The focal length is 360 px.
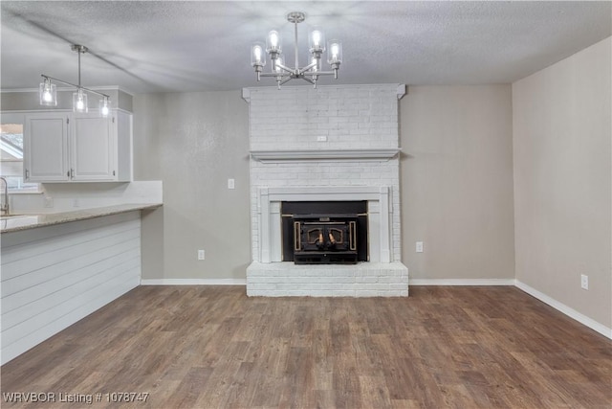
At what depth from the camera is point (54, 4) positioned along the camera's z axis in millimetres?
2145

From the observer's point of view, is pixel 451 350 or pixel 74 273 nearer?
pixel 451 350

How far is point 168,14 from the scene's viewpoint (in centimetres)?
229

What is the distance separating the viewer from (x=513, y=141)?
13.3 ft

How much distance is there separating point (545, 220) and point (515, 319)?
3.53 ft

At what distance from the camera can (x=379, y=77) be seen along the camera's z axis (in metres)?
3.77

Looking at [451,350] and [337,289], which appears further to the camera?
[337,289]

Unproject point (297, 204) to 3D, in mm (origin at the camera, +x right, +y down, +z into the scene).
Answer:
(-94, 0, 4180)

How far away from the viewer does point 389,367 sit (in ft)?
7.61

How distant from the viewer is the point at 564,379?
2154mm

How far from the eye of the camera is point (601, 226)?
2809 mm

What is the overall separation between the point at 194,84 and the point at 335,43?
2212 mm

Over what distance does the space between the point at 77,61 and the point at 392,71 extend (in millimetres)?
2873

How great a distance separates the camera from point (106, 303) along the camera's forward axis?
3615mm

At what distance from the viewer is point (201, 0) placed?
6.96 ft

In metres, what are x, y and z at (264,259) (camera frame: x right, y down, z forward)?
(-0.47, 0.62, 4.10)

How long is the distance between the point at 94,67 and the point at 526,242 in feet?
15.3

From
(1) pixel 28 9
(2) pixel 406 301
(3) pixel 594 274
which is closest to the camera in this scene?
(1) pixel 28 9

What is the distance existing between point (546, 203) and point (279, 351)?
2.89 meters

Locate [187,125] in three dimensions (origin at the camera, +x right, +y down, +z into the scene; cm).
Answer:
(-139, -92, 425)

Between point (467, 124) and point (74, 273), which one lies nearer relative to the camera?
point (74, 273)

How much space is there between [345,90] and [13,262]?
3383 millimetres

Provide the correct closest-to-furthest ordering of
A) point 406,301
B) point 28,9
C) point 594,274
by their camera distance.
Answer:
1. point 28,9
2. point 594,274
3. point 406,301
